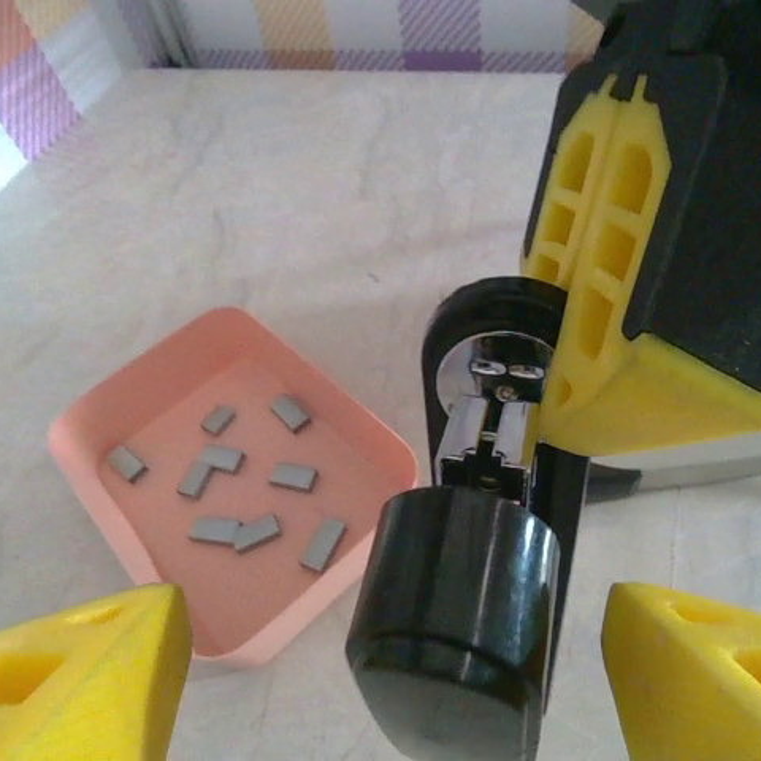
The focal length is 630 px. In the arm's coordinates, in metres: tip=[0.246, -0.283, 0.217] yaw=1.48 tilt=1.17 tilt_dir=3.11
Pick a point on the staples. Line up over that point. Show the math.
Staples: pixel (292, 478)
Where the gripper would land: (395, 618)
Gap right in the image ~ -0.083 m
Gap up in the image ~ 0.149 m
Image right, in the arm's axes = (cos(yaw), sin(yaw)) = (cos(1.48), sin(1.48)) = (0.091, 0.996)
Image up, in the arm's axes = (-sin(yaw), cos(yaw)) = (-0.996, 0.091)
Move = gap right * image right + gap up * image up = -0.083 * (0.091, 0.996) + 0.149 * (-0.996, 0.091) = (-0.156, -0.069) m
New position = tip + move = (0.246, -0.283) + (-0.156, -0.069) = (0.090, -0.352) m
Distance to move = sqrt((-0.156)**2 + (-0.069)**2) = 0.171 m
Lined up to begin with (within 0.02 m)? 0.171 >= 0.02, so no
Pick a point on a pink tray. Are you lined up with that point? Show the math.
Pink tray: pixel (107, 525)
Where the gripper would land: (395, 618)
Gap right in the image ~ -0.169 m
Gap up in the image ~ 0.116 m
Image right, in the arm's axes = (cos(yaw), sin(yaw)) = (cos(1.48), sin(1.48)) = (0.091, 0.996)
Image up, in the arm's axes = (-sin(yaw), cos(yaw)) = (-0.996, 0.091)
Move = gap right * image right + gap up * image up = -0.169 * (0.091, 0.996) + 0.116 * (-0.996, 0.091) = (-0.131, -0.158) m
New position = tip + move = (0.246, -0.283) + (-0.131, -0.158) = (0.115, -0.441) m
Distance to move = sqrt((-0.131)**2 + (-0.158)**2) = 0.205 m
Lined up (within 0.02 m)? 0.205 >= 0.02, so no
